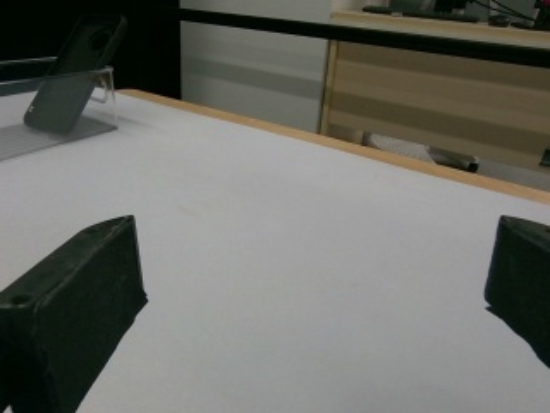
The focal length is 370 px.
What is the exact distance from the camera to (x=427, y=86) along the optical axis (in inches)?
52.74

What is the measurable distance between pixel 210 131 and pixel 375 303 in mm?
337

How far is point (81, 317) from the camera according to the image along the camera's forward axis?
0.222ft

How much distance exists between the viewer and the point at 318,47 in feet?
4.76

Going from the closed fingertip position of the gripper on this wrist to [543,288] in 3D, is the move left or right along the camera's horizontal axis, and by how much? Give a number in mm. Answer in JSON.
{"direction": "right", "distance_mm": 46}

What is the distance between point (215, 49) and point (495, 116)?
118.3 cm

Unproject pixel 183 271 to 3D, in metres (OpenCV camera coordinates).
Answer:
(-0.060, 0.042, 0.247)

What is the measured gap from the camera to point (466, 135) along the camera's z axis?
1.34 meters

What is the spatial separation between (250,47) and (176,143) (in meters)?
1.31

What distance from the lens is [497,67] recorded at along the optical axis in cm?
120.2

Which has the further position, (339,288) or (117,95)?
(117,95)

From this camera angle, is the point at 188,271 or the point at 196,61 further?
the point at 196,61

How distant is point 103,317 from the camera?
7.5 centimetres

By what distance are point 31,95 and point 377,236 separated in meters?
0.36

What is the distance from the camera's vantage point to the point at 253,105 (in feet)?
5.61

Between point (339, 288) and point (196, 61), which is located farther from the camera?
point (196, 61)

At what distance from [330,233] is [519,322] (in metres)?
0.21

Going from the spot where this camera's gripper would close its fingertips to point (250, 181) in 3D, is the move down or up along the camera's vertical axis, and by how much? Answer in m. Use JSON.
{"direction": "up", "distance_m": 0.031}

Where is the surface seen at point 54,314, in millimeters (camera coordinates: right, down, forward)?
(-36, 17, 61)

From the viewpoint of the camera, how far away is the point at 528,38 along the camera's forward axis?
3.677 feet

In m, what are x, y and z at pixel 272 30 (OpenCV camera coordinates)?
(-0.008, -0.568, 1.202)

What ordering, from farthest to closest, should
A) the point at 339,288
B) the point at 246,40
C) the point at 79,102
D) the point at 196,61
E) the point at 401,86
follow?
the point at 196,61
the point at 246,40
the point at 401,86
the point at 79,102
the point at 339,288

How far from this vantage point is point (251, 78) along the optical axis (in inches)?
65.36

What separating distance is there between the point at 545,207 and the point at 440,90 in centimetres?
110.0

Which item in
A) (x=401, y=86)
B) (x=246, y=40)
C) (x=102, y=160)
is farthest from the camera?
(x=246, y=40)

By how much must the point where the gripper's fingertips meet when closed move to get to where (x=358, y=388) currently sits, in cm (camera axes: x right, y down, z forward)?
(3.0, 8.1, 6.7)

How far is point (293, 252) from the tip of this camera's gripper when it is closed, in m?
0.16
